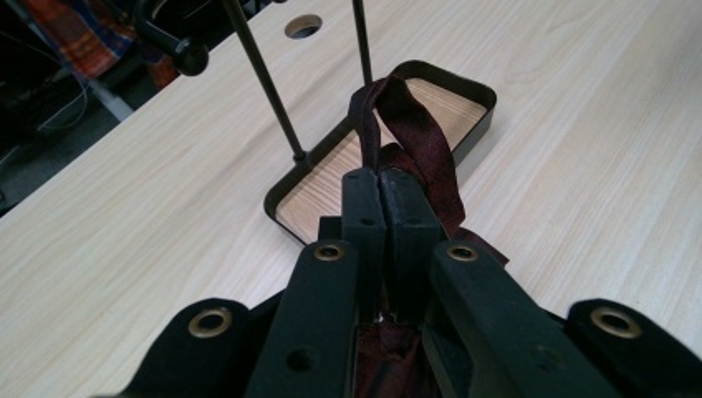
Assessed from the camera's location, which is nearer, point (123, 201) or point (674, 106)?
point (674, 106)

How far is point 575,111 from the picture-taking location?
30.8 centimetres

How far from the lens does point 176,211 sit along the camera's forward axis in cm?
33.6

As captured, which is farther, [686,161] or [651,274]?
[686,161]

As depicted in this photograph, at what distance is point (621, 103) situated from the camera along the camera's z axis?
30.4 centimetres

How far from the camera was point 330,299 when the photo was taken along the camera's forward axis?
63mm

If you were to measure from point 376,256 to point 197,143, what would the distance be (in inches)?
13.59

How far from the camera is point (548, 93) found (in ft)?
1.062

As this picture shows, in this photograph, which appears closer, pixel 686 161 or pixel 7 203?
pixel 686 161

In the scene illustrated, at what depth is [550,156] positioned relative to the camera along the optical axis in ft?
0.952

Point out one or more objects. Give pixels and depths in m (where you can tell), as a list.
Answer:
- bow tie (414, 150)
- tray (472, 92): 0.316 m

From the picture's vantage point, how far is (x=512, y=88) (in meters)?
0.334

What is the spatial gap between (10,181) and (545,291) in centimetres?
183.0

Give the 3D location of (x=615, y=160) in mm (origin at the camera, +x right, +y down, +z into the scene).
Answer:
(206, -31, 278)

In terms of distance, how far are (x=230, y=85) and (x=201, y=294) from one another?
246 millimetres

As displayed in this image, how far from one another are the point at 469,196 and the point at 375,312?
0.220 metres

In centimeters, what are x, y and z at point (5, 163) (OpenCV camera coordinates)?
(-137.9, -14.3, 142.6)

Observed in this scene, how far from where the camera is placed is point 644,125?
11.40 inches
